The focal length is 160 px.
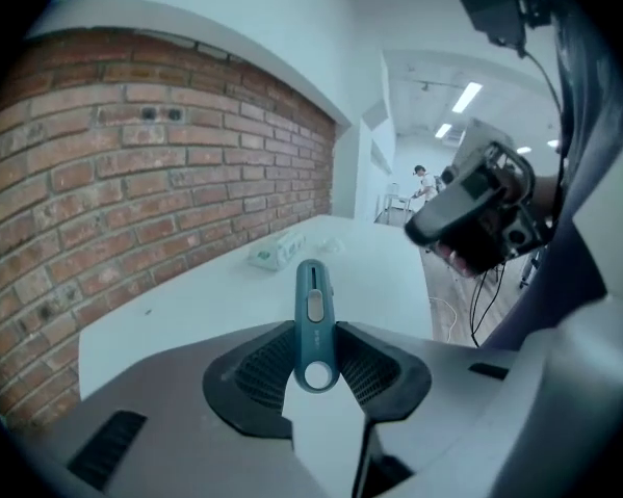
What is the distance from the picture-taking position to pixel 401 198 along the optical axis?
297.4 cm

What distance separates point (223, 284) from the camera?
0.34 m

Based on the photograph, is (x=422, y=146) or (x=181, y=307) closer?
(x=181, y=307)

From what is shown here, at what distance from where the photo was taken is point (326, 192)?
106.9 centimetres

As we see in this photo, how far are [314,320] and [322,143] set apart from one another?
105.8cm

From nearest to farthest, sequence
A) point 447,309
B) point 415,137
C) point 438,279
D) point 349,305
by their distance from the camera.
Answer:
point 349,305, point 447,309, point 438,279, point 415,137

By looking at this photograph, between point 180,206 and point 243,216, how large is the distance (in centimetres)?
22.4

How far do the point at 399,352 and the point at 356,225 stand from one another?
2.554ft

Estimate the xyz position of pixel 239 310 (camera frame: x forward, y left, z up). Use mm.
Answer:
(277, 138, -119)

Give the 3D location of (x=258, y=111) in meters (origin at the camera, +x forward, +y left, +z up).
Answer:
(0.452, 0.196, 0.507)

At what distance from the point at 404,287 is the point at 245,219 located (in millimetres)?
549

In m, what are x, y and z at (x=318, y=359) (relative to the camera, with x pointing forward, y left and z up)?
(0.100, -0.005, -0.079)

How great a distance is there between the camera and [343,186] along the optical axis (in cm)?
109.9

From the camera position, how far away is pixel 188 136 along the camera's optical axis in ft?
0.98

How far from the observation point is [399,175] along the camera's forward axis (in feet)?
13.96

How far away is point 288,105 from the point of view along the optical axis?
1.825 feet

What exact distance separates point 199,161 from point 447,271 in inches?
97.28

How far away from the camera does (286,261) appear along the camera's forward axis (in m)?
0.41

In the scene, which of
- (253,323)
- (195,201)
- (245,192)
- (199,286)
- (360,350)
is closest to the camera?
(360,350)

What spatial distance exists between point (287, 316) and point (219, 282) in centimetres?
20.1

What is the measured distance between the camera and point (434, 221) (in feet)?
0.30

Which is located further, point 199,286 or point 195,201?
point 195,201

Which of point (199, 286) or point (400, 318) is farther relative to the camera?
point (199, 286)
